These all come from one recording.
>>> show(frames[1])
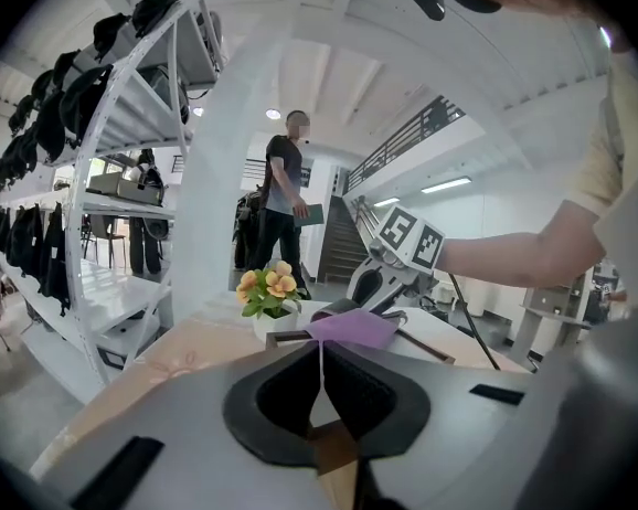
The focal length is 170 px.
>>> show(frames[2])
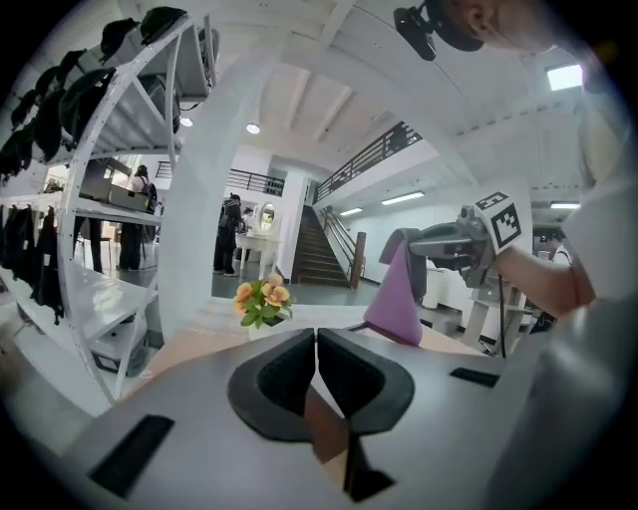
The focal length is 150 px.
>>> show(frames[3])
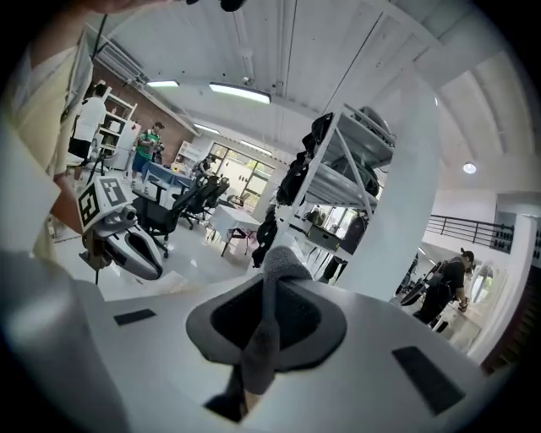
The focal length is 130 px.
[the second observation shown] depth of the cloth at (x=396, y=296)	25.6 cm
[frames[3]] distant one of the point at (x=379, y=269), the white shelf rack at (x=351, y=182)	the white shelf rack at (x=351, y=182)
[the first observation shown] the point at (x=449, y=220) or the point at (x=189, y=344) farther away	the point at (x=449, y=220)
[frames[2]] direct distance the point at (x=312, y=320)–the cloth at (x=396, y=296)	29.5 cm
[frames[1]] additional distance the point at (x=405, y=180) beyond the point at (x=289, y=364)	328.8 cm
